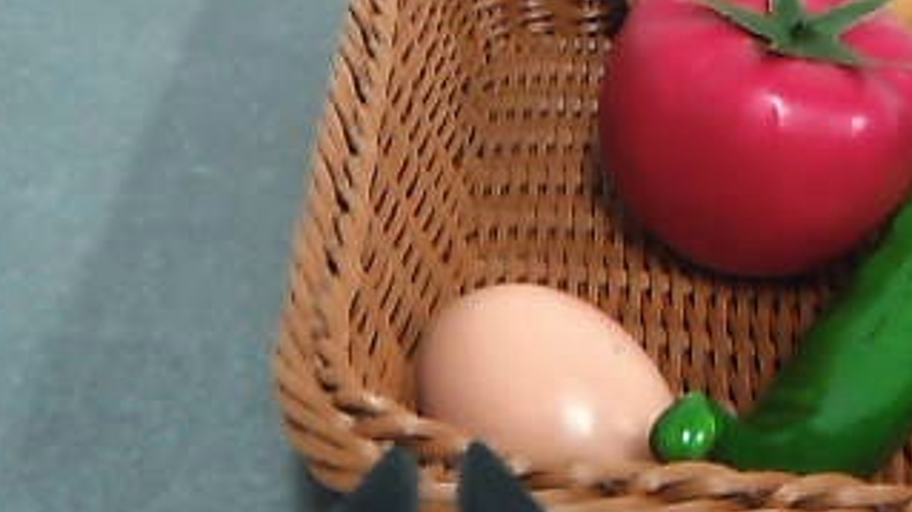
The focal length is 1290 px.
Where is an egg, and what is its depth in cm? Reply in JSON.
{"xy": [541, 373], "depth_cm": 24.4}
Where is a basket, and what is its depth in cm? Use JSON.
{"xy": [450, 115], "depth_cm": 36.0}
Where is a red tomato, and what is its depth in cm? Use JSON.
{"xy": [770, 121], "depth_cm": 28.5}
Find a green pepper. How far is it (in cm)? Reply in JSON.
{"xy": [890, 324], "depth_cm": 27.5}
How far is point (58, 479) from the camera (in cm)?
27.2
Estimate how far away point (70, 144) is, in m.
0.378
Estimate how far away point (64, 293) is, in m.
0.322
